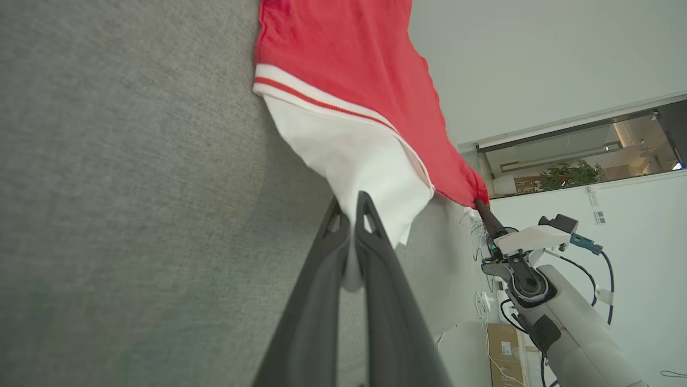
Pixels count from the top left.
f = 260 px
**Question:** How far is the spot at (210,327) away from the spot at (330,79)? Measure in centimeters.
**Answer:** 15.6 cm

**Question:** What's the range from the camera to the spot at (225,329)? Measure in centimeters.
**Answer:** 12.3 cm

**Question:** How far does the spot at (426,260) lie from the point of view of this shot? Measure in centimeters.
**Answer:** 34.0 cm

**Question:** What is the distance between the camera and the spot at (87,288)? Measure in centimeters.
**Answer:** 8.4 cm

